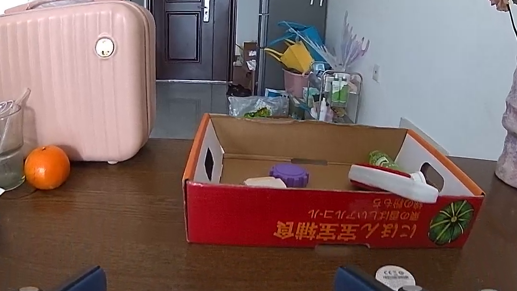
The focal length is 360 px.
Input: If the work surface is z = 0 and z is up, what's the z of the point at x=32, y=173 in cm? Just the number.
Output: 3.2
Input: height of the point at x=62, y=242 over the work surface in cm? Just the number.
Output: 0.0
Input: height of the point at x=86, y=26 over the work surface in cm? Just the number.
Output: 20.9
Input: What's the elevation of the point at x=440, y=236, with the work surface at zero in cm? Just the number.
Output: 1.9
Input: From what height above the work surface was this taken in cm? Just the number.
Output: 21.8
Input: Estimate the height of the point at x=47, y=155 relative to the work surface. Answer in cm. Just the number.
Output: 4.9
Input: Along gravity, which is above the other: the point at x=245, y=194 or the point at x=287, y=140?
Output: point at x=245, y=194
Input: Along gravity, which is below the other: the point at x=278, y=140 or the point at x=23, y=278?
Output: point at x=23, y=278
